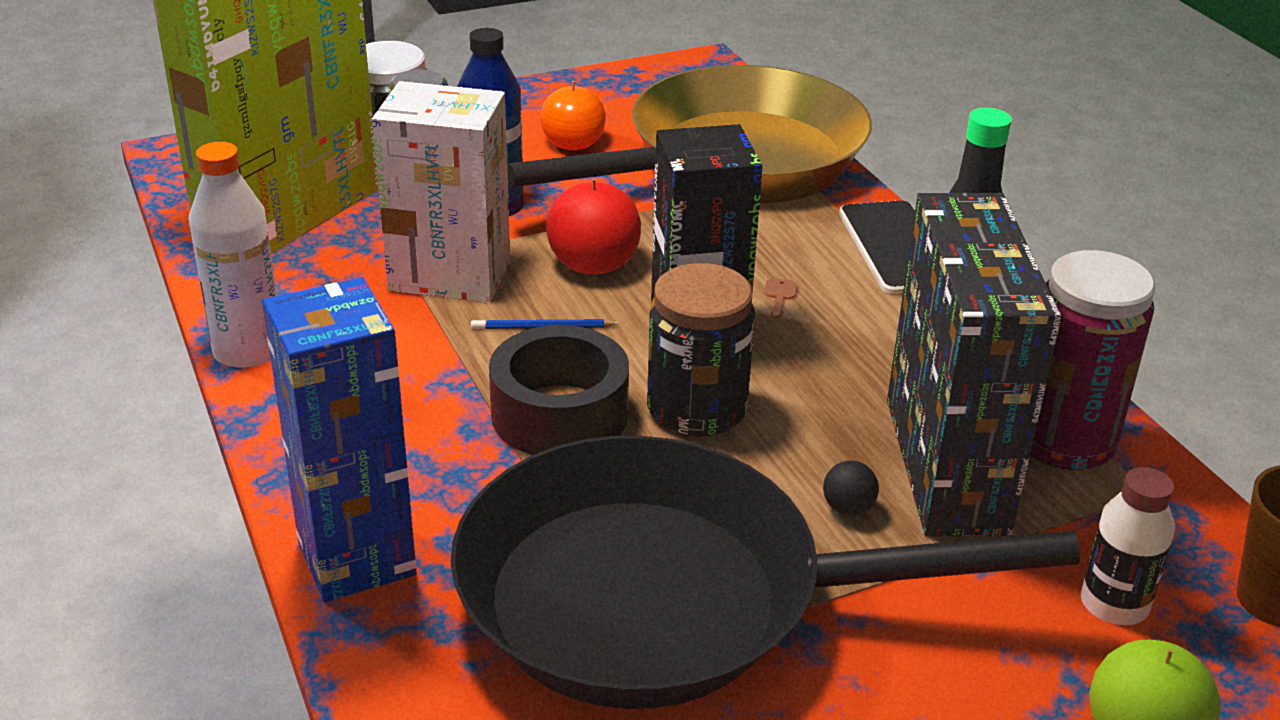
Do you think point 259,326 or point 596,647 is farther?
point 259,326

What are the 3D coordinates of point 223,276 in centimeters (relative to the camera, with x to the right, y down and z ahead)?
(-32.4, -6.5, 116.8)

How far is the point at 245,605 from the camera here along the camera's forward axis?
222.3cm

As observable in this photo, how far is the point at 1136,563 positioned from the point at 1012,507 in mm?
106

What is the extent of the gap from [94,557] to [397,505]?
148.9cm

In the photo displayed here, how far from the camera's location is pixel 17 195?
318.1 cm

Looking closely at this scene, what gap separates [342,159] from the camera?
1.40m

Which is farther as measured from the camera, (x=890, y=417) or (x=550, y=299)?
(x=550, y=299)

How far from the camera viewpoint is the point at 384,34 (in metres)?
3.89

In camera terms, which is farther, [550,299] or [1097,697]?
[550,299]

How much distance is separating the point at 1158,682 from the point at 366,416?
50.0cm

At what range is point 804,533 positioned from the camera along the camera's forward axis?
1006mm

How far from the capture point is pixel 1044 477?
1126 millimetres

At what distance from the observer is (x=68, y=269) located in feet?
9.69

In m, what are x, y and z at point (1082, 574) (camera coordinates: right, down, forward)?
(0.308, 0.149, 1.045)

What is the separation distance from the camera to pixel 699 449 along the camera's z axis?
1074 millimetres

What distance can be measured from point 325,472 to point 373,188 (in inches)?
22.06
